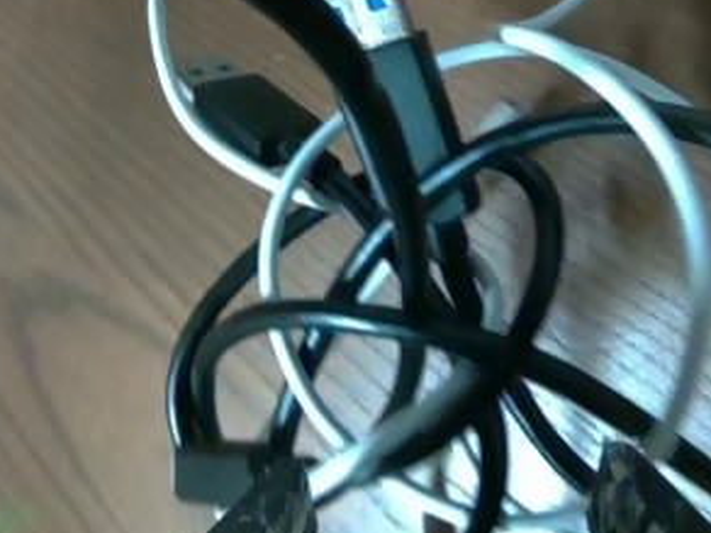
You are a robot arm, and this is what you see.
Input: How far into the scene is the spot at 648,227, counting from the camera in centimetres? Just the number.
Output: 17.1
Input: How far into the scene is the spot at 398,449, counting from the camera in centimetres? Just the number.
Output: 13.5
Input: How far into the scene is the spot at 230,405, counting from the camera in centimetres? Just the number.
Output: 25.0
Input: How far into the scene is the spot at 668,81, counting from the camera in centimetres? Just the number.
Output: 16.6
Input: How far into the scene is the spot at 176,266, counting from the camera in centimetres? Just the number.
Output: 25.8
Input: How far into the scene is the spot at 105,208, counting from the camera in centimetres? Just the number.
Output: 27.6
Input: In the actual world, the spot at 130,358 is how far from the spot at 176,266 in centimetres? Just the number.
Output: 4.0
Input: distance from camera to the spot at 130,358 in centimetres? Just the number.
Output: 27.5
